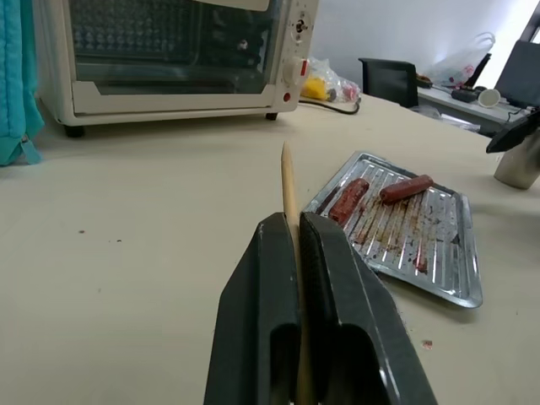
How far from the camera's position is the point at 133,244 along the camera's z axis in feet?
0.701

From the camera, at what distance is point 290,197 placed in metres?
0.113

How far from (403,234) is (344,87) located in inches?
21.59

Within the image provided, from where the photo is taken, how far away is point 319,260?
0.071 metres

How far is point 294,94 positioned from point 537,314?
39.9 centimetres

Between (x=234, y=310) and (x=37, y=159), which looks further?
(x=37, y=159)

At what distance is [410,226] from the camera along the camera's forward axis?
315mm

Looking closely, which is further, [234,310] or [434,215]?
[434,215]

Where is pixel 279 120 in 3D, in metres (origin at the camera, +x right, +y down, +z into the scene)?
(0.018, -0.136, 0.532)

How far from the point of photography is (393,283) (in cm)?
23.4

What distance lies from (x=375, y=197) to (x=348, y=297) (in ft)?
1.015

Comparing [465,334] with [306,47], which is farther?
[306,47]

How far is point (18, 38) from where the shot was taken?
24.9 centimetres

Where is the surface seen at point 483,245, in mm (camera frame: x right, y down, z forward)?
(201, 37, 307)

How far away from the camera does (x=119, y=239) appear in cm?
21.5

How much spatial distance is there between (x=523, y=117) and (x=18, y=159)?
0.552 metres

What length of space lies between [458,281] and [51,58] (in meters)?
0.386

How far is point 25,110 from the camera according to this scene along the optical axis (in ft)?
0.878

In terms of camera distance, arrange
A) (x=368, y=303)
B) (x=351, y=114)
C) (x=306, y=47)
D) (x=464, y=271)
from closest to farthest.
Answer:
1. (x=368, y=303)
2. (x=464, y=271)
3. (x=306, y=47)
4. (x=351, y=114)

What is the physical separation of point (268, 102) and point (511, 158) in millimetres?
366

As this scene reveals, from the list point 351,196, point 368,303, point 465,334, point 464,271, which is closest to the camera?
point 368,303

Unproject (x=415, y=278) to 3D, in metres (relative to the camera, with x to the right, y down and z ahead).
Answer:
(0.104, 0.052, 0.235)

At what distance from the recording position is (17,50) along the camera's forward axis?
0.818 ft
